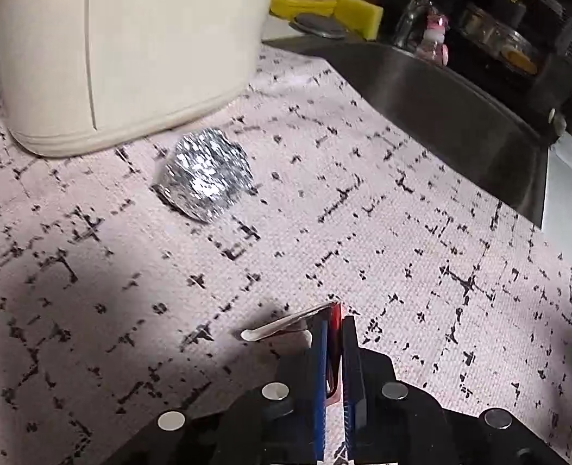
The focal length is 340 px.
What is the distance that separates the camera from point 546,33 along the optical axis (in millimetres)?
480

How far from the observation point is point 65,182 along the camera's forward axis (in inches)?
6.68

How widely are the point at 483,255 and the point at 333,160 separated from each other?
0.411 ft

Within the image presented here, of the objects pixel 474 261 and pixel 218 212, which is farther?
pixel 474 261

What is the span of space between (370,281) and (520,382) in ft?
0.378

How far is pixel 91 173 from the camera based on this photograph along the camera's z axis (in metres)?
0.179

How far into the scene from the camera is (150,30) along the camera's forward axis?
141 millimetres

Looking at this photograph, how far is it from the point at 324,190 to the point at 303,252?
5.2 centimetres

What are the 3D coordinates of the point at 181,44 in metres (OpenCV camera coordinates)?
(-0.062, -0.105, 0.161)

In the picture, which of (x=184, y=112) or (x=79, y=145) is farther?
(x=184, y=112)

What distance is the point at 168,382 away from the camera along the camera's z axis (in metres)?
0.122

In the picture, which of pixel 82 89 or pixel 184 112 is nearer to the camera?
pixel 82 89

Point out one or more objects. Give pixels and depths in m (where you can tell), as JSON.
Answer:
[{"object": "patterned cloth", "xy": [60, 302], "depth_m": 0.129}, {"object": "cream appliance", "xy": [114, 4], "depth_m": 0.117}, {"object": "small red wrapper", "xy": [334, 362]}, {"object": "crumpled foil ball", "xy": [206, 175], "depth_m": 0.161}]

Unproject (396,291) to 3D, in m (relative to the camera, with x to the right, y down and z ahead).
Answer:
(0.060, 0.032, 0.174)

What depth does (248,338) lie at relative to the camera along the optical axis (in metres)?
0.142

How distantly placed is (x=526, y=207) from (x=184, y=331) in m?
0.309

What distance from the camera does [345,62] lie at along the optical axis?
0.445 meters

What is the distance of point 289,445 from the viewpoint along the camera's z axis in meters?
0.059
